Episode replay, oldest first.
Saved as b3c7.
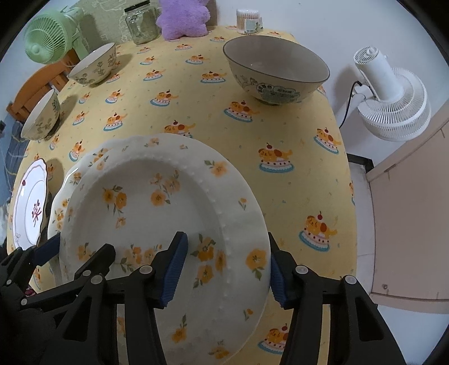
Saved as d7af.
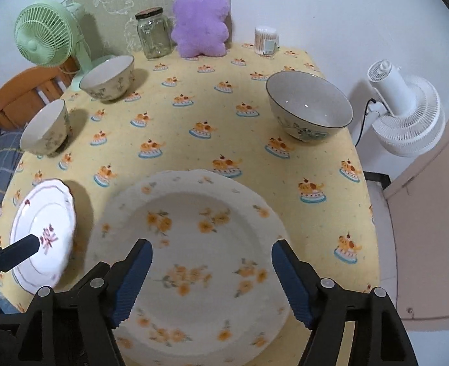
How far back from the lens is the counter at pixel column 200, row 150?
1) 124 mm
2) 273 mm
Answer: 2
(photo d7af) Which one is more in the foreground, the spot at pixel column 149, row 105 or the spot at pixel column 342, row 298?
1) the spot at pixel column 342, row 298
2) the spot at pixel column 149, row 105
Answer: 1
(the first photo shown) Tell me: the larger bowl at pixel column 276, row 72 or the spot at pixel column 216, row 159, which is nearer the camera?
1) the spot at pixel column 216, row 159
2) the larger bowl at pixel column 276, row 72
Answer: 1
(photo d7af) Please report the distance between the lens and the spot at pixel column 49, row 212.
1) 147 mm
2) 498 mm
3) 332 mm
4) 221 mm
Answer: 4
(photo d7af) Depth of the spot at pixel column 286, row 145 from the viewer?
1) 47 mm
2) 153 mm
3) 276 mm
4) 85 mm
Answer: 3
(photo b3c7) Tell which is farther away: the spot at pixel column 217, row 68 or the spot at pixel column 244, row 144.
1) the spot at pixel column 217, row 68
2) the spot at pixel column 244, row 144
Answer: 1
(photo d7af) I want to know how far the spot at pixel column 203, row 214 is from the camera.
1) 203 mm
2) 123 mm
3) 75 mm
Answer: 1
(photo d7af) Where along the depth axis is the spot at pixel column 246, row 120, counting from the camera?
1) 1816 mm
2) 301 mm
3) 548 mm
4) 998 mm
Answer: 2
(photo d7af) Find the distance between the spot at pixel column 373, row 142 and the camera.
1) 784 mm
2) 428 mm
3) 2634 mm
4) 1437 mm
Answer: 1
